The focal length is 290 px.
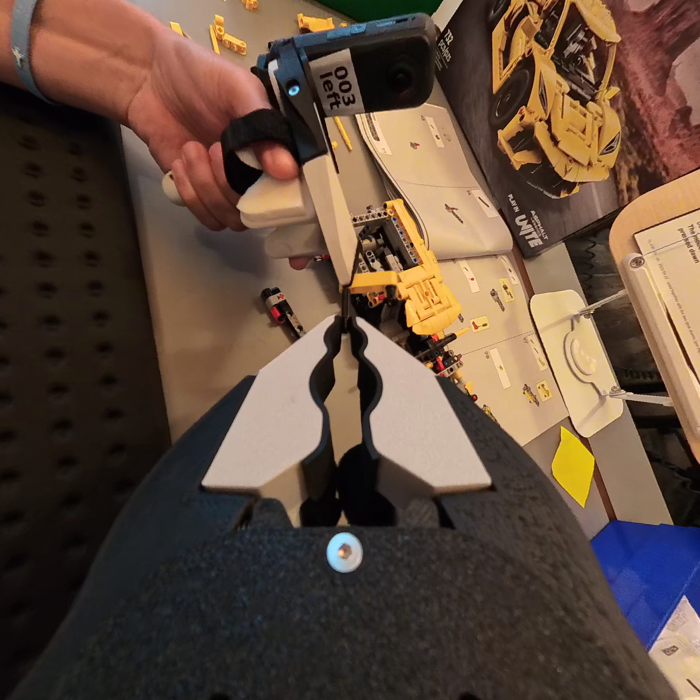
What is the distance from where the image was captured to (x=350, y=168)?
0.357 m

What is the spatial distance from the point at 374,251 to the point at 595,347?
448 mm

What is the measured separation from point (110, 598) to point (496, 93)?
24.74 inches

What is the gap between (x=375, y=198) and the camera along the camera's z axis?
0.364 meters

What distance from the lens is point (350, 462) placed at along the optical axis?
0.258m

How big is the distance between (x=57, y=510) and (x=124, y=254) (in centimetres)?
16.4

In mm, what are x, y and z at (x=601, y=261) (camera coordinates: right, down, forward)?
(1890, -668, 2208)

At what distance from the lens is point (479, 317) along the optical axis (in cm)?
38.8

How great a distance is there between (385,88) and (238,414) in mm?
241

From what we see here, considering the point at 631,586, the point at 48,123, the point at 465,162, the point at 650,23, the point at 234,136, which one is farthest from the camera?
the point at 465,162

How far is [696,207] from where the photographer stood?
0.313 metres

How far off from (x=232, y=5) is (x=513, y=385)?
56.5 cm

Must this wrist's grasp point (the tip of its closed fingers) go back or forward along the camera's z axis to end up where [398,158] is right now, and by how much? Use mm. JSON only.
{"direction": "forward", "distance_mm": 240}

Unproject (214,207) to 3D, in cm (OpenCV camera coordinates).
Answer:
(-9.0, -9.4, 19.5)

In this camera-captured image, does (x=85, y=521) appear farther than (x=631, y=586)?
No

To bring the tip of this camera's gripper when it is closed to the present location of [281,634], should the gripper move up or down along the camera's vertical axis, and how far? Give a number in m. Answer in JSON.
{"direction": "down", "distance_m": 0.055}

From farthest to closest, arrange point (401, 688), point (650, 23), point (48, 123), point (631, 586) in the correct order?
point (650, 23) → point (631, 586) → point (48, 123) → point (401, 688)

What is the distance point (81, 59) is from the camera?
0.183 meters

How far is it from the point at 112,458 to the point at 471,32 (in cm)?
68.0

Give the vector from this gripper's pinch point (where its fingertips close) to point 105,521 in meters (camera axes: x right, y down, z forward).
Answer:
(-0.140, 0.114, 0.017)

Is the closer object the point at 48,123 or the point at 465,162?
the point at 48,123

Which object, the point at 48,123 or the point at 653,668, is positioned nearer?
the point at 653,668

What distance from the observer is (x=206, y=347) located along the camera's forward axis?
0.774ft

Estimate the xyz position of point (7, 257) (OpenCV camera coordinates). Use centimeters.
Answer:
(-20.8, -5.6, 17.8)

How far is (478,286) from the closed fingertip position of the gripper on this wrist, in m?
0.308

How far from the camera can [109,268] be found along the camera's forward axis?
20.1 centimetres

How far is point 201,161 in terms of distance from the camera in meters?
0.184
